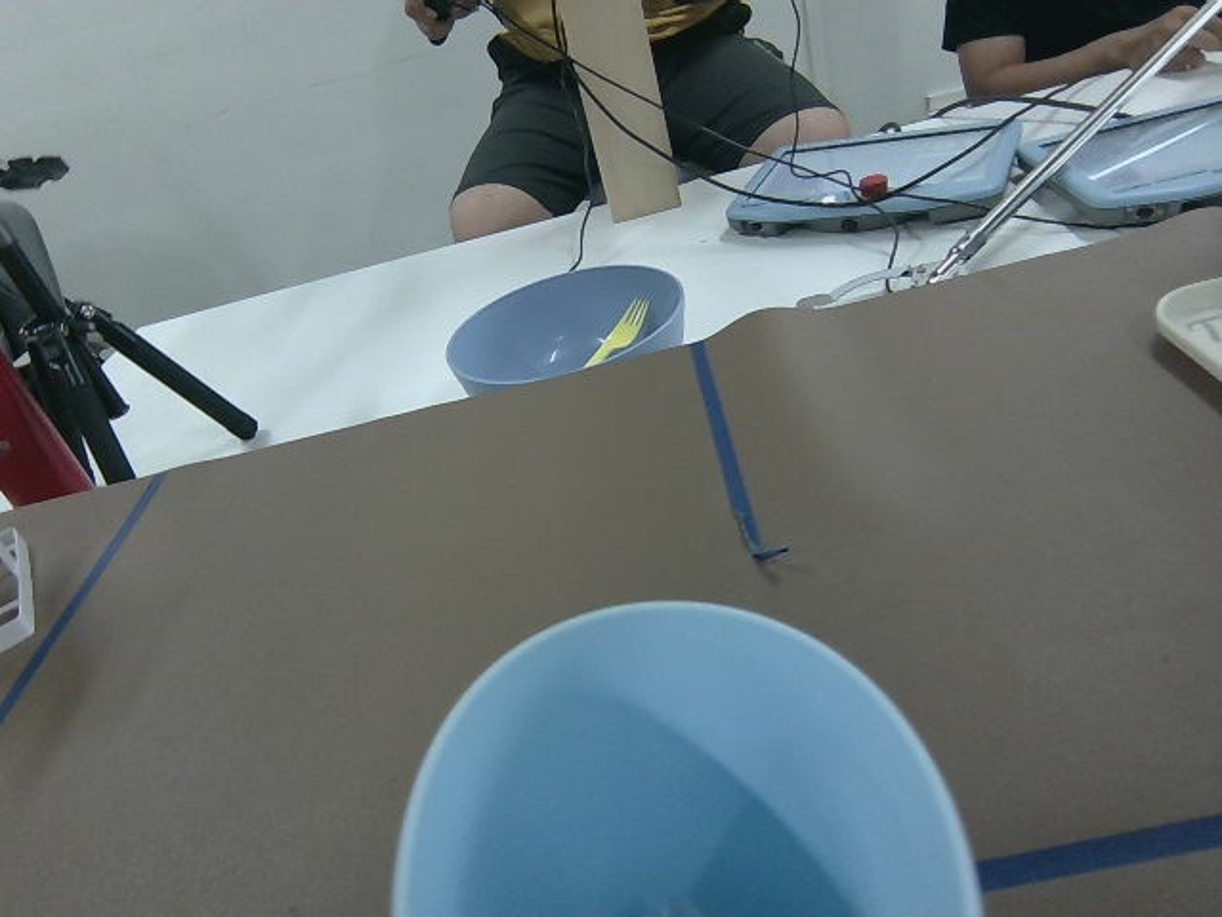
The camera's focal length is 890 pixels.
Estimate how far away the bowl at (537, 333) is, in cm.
71.7
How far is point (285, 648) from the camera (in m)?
0.450
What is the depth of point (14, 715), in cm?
46.1
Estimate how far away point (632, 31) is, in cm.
103.2
